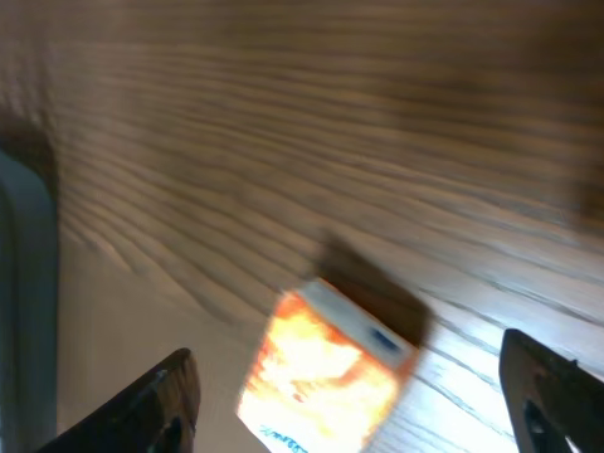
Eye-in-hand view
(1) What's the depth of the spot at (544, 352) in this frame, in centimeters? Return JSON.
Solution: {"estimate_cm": 7.7}
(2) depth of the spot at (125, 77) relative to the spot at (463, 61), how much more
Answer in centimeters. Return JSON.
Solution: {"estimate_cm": 12.1}
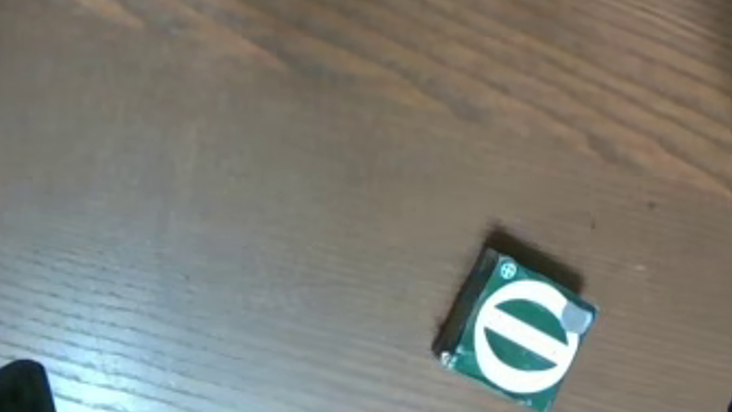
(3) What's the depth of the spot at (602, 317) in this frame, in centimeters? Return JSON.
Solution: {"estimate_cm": 39.3}
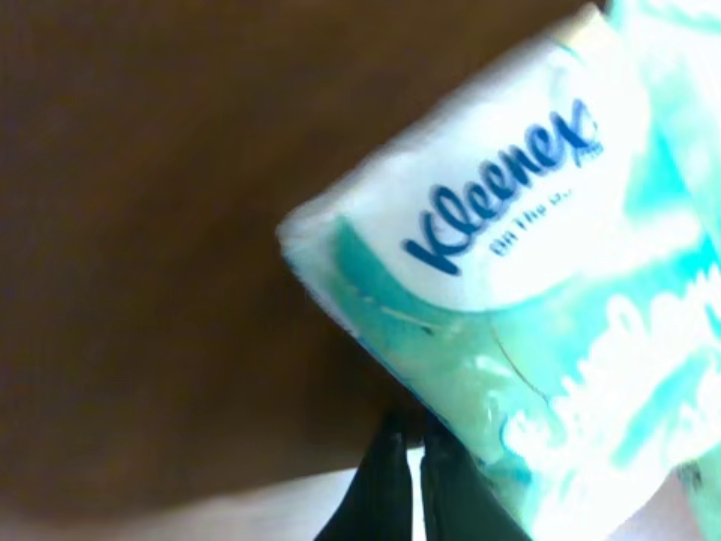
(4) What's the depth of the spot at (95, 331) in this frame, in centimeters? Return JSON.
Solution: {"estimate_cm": 8.3}
